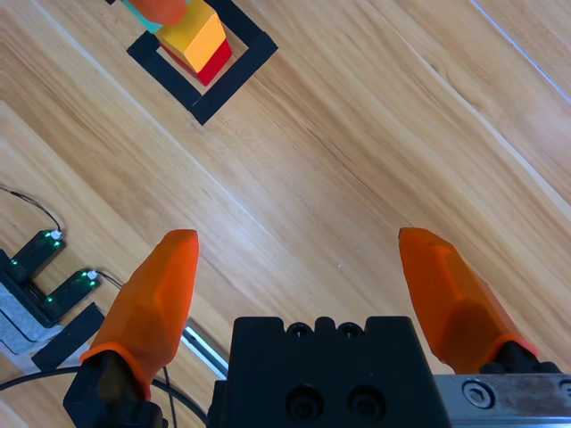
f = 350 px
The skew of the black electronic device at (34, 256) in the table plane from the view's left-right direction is 42 deg.
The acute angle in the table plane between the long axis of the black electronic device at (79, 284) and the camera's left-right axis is 40 deg.
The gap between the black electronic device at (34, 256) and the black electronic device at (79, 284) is 0.02 m.
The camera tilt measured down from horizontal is 87 deg.
